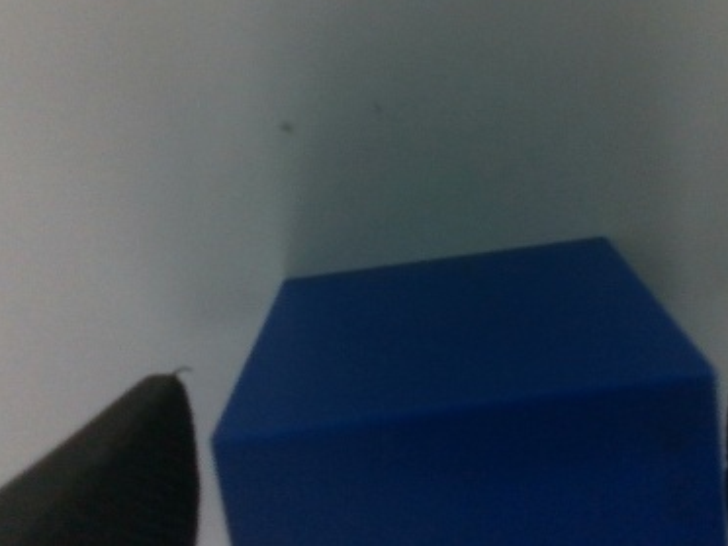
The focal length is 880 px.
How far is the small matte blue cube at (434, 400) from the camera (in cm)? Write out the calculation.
Real span ≈ 5.8 cm
Edge pixels: (231, 400), (713, 400)
Span in the image = 713 - 231 = 482 px
Depth = focal length × real span / span in the image = 880 × 5.8 / 482 = 10.6 cm
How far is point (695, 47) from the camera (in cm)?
14.4
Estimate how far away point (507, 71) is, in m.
0.144
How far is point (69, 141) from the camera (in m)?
0.144
